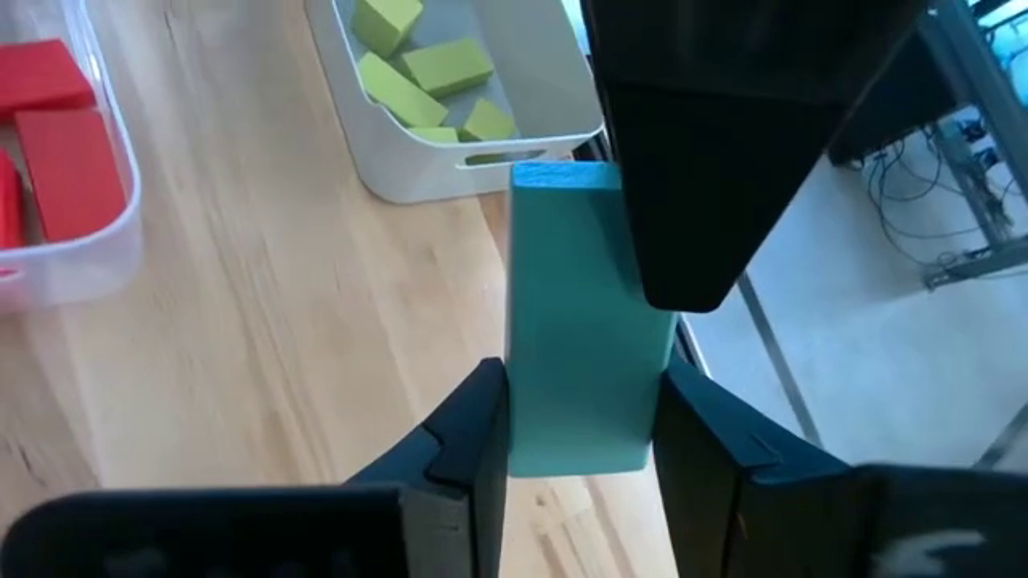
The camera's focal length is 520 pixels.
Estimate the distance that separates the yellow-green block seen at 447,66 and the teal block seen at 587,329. That's roughly 12.4 inches.
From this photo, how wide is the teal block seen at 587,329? Around 1.1 inches, I'd say.
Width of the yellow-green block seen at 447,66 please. Somewhere near 1.4 inches.
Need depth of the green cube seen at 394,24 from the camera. 12.6 inches from the camera.
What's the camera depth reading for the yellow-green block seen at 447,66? About 13.9 inches from the camera.
